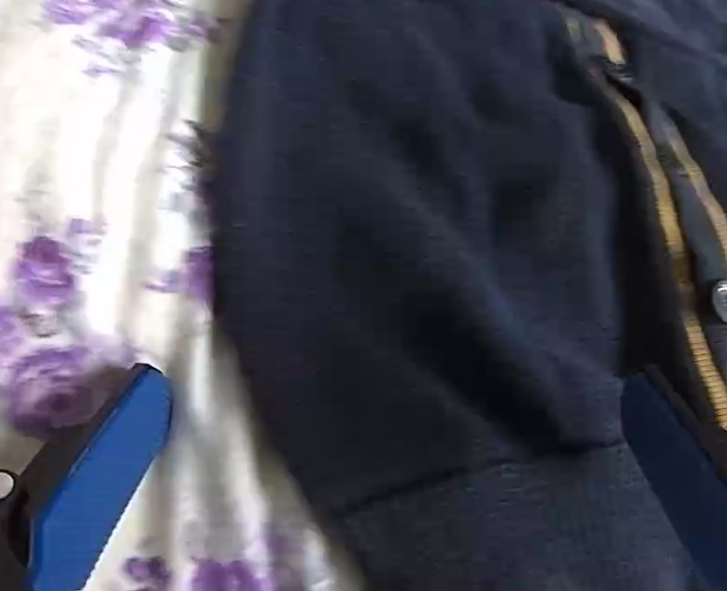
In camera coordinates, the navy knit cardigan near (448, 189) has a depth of 0.147 metres.
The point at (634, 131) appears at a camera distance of 0.174 metres.
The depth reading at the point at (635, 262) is 0.151 metres.
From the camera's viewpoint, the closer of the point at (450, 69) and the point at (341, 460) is the point at (341, 460).
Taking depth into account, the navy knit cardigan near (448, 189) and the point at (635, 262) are 0.063 metres apart.
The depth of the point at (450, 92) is 0.163 metres.
